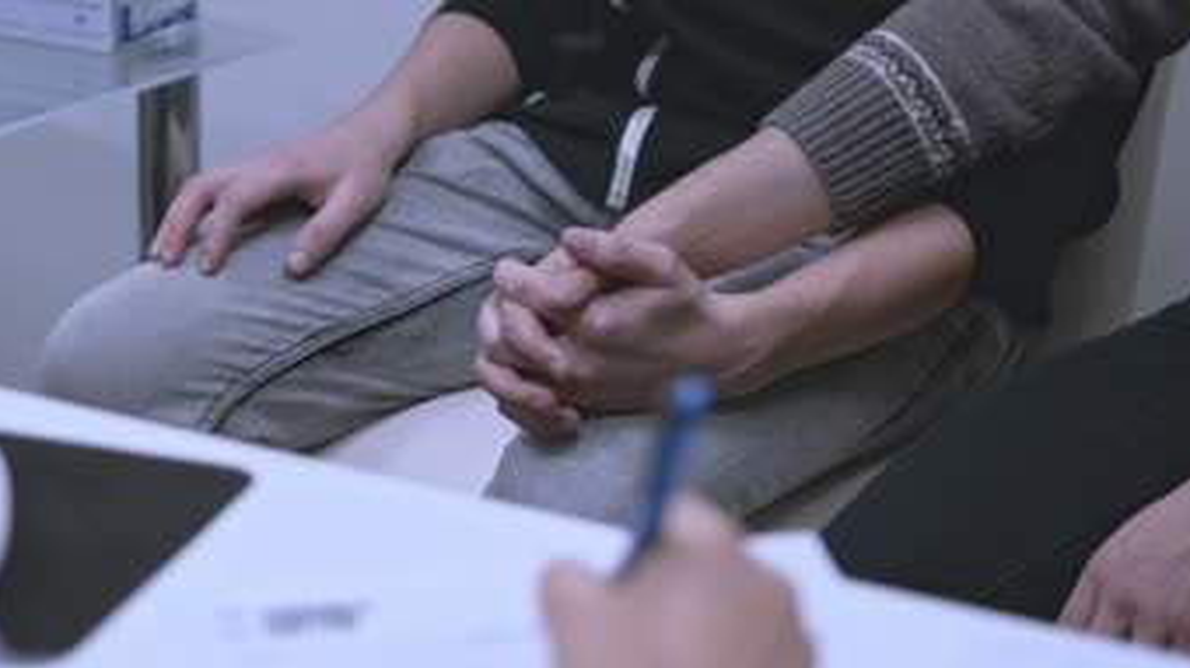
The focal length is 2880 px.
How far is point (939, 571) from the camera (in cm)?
151.4
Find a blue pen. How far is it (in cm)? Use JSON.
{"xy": [670, 459], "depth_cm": 102.7}
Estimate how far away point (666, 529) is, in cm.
105.1
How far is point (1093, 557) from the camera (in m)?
1.490
